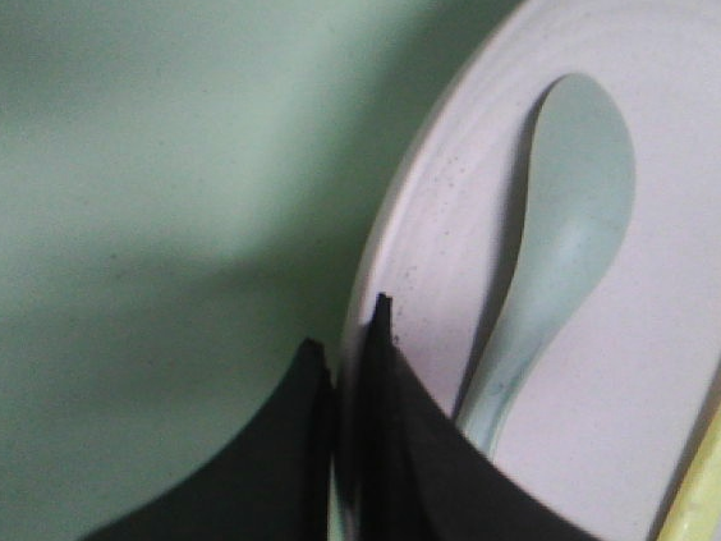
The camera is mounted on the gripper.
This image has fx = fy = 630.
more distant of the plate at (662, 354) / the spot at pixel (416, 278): the plate at (662, 354)
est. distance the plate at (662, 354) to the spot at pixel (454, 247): 9.4 cm
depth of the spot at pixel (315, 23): 15.4 cm
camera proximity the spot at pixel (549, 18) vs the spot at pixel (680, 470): the spot at pixel (549, 18)
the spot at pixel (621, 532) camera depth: 21.0 cm
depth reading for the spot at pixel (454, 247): 16.1 cm
